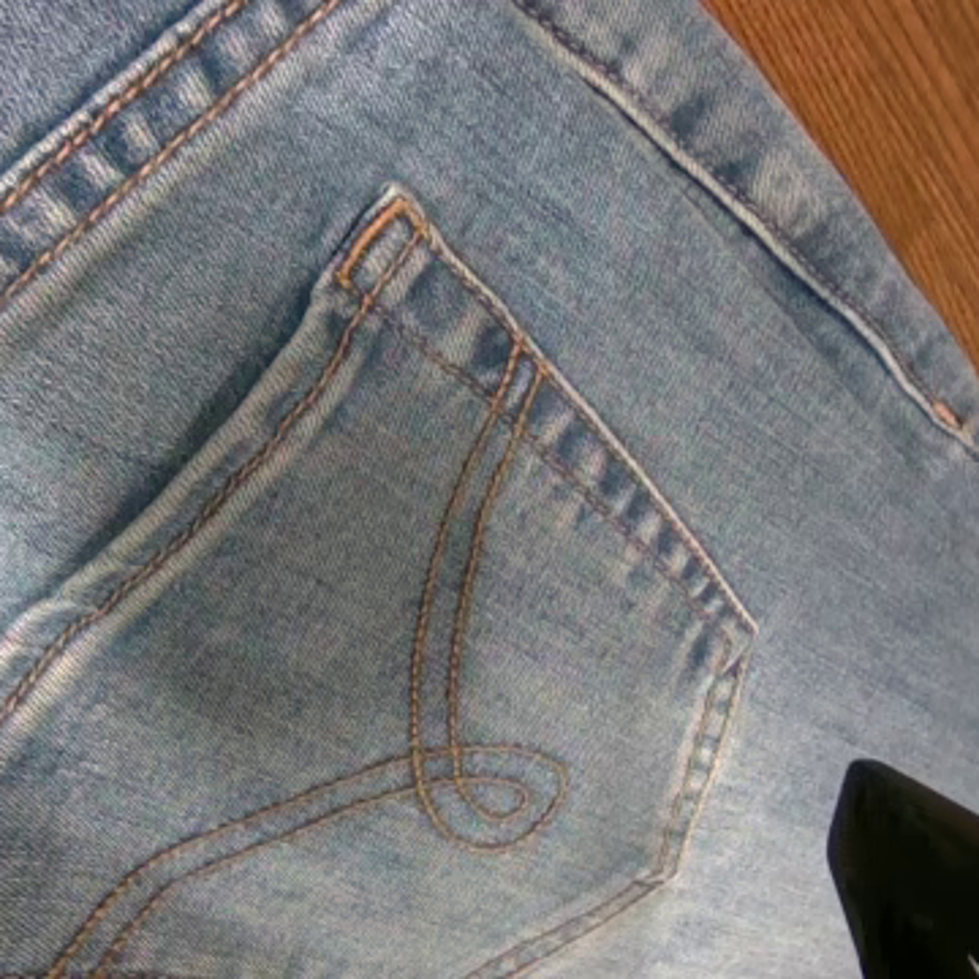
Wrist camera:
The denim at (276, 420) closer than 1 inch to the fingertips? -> No
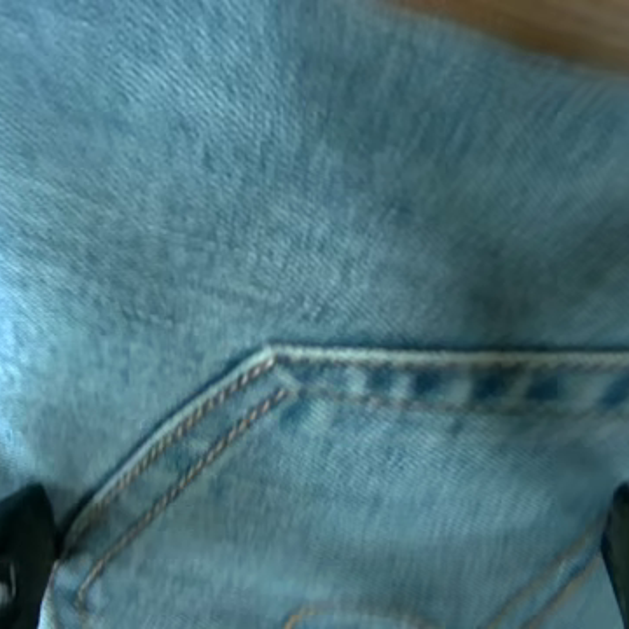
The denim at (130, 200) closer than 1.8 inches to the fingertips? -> No
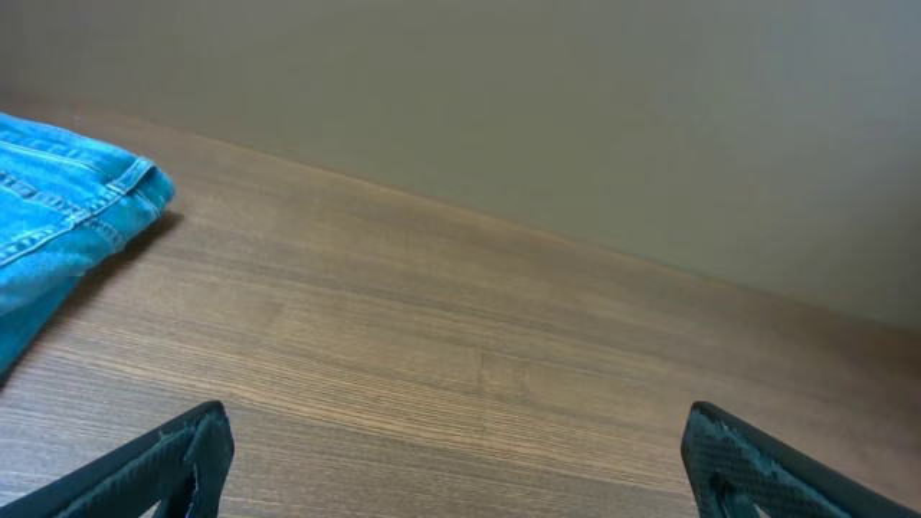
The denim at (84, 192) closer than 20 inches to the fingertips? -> Yes
